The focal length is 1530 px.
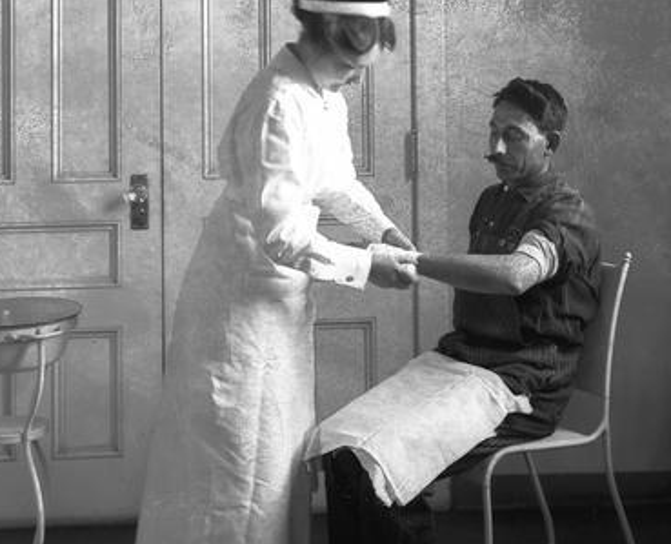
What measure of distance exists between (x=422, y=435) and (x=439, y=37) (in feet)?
5.71

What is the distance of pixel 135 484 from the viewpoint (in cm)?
482

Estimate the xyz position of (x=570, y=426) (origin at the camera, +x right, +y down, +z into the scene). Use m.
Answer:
(0.74, 0.49, 4.83)

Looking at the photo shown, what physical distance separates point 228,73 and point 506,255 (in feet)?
5.06

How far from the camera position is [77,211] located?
4.76m

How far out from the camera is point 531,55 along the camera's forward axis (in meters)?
4.82

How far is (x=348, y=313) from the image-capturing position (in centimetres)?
484

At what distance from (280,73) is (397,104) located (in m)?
1.42

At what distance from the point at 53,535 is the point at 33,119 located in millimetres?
1278

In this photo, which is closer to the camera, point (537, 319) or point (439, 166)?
point (537, 319)

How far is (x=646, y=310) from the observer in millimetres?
4897

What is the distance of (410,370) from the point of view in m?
3.76

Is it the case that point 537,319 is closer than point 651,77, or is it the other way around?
point 537,319

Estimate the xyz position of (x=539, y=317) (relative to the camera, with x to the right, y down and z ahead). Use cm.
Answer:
(49, 11, 366)

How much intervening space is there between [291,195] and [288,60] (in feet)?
1.09

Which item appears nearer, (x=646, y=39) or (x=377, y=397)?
(x=377, y=397)

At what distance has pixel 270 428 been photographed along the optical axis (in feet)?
11.4

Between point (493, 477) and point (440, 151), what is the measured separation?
3.47 ft

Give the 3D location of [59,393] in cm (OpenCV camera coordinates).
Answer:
(-86, 38, 479)

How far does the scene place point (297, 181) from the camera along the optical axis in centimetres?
335

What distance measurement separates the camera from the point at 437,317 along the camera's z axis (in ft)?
15.9
